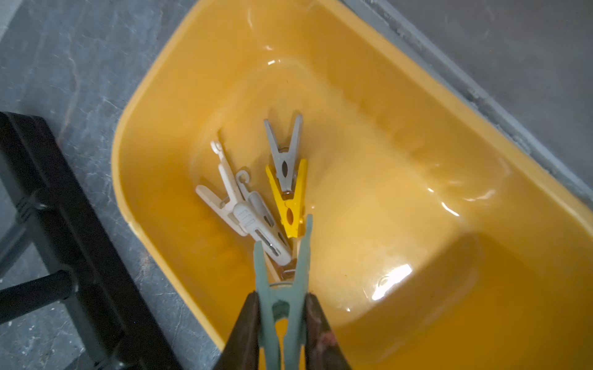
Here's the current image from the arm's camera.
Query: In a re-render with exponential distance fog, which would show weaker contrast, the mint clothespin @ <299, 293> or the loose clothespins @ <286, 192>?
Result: the loose clothespins
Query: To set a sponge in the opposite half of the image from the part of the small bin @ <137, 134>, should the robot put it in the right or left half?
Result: right
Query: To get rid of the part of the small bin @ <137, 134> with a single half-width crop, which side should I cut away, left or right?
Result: left
